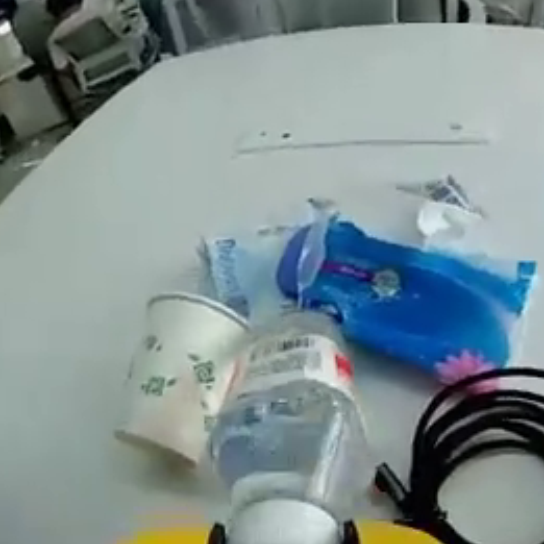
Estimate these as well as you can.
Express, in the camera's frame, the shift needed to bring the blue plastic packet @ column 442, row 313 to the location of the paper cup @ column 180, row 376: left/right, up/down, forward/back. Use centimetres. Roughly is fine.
left by 15, down by 3 and back by 1

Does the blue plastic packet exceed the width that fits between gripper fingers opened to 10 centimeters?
Nope

